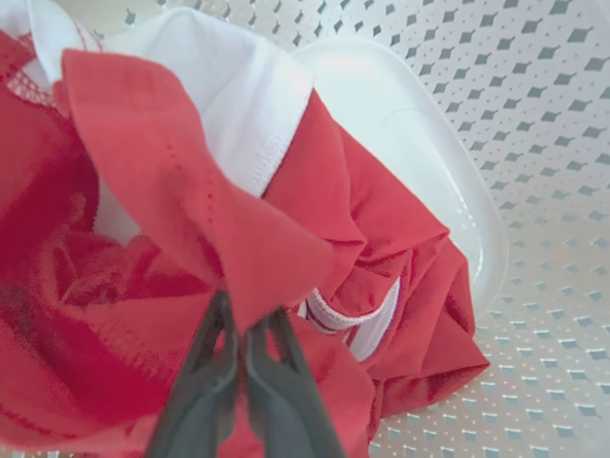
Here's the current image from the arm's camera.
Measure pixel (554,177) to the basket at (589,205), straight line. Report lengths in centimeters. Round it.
2 cm.
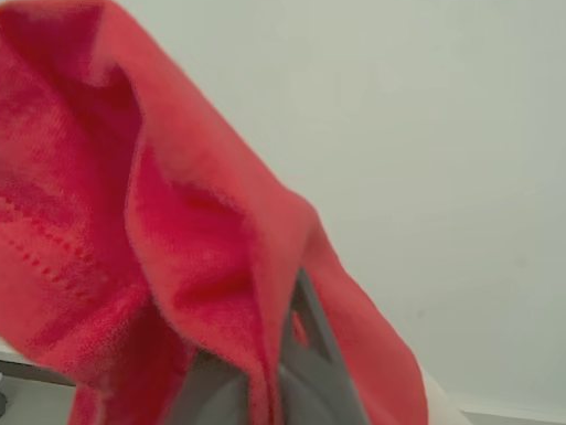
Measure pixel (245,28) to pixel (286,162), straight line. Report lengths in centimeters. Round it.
14 cm.
